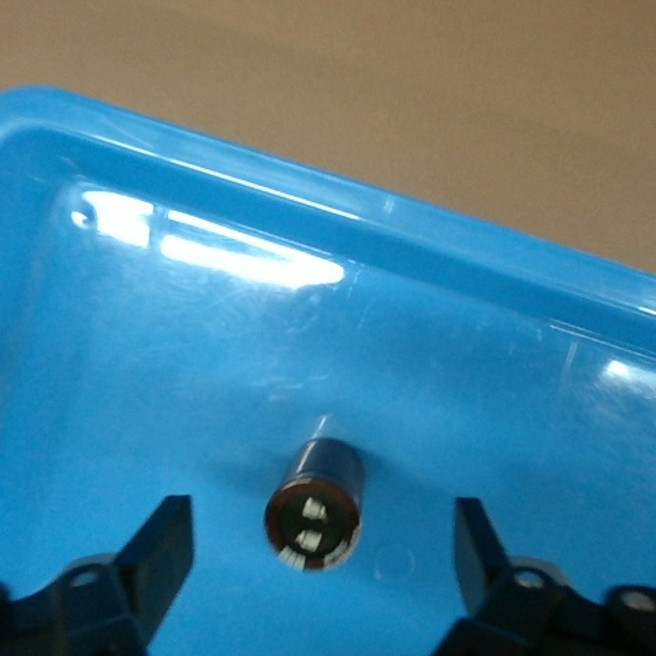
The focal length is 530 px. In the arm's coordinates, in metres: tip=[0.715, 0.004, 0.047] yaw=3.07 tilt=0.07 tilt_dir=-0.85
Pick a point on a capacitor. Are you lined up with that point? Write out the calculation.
Capacitor: at (313, 504)
Going straight down, the gripper lands at: (322, 534)
Offset right in the picture ≈ -0.003 m
Offset up in the picture ≈ 0.011 m
Picture right, in the arm's axes = (cos(yaw), sin(yaw)) = (cos(3.07), sin(3.07)) = (-0.997, 0.072)
Picture up, in the arm's axes = (-sin(yaw), cos(yaw)) = (-0.072, -0.997)
Move = offset right · picture right + offset up · picture up = -0.003 · (-0.997, 0.072) + 0.011 · (-0.072, -0.997) = (0.002, -0.011) m
Target = tip + move = (0.715, 0.004) + (0.002, -0.011) = (0.717, -0.007) m
Length of the move = √(0.002² + (-0.011)²) = 0.011 m
Lined up (within 0.02 m)? 0.011 < 0.02, so yes
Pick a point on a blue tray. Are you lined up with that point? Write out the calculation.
Blue tray: at (325, 205)
Going straight down, the gripper lands at: (322, 534)
Offset right in the picture ≈ 0.002 m
Offset up in the picture ≈ 0.103 m
Picture right, in the arm's axes = (cos(yaw), sin(yaw)) = (cos(3.07), sin(3.07)) = (-0.997, 0.072)
Picture up, in the arm's axes = (-sin(yaw), cos(yaw)) = (-0.072, -0.997)
Move = offset right · picture right + offset up · picture up = 0.002 · (-0.997, 0.072) + 0.103 · (-0.072, -0.997) = (-0.009, -0.103) m
Target = tip + move = (0.715, 0.004) + (-0.009, -0.103) = (0.706, -0.099) m
Length of the move = √((-0.009)² + (-0.103)²) = 0.103 m
Lined up (within 0.02 m)? 0.103 ≥ 0.02, so no
